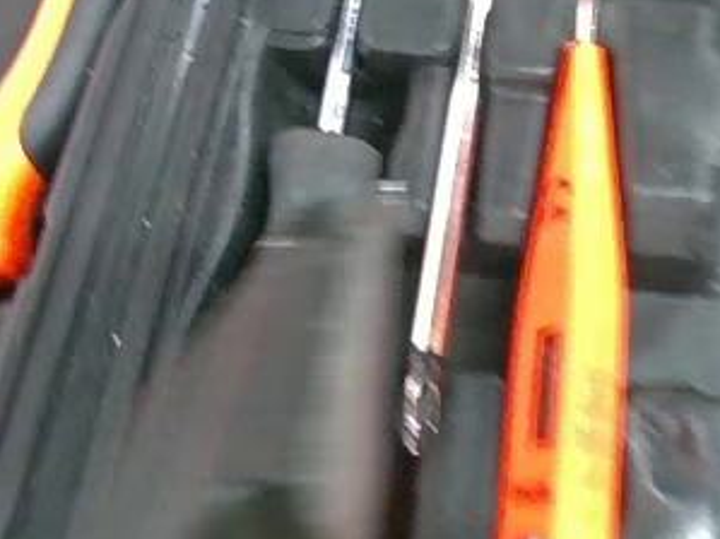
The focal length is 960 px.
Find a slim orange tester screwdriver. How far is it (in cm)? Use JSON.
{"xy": [564, 357], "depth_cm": 13.8}
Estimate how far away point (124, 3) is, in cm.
16.0
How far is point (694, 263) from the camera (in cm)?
15.8
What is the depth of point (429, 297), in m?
0.148
